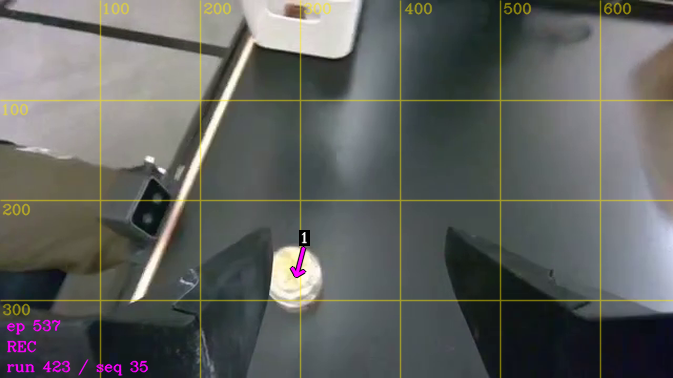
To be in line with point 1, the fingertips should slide thirty-six millimetres left.
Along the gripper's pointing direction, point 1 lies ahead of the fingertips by one hundred millimetres.
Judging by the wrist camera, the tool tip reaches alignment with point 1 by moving down.
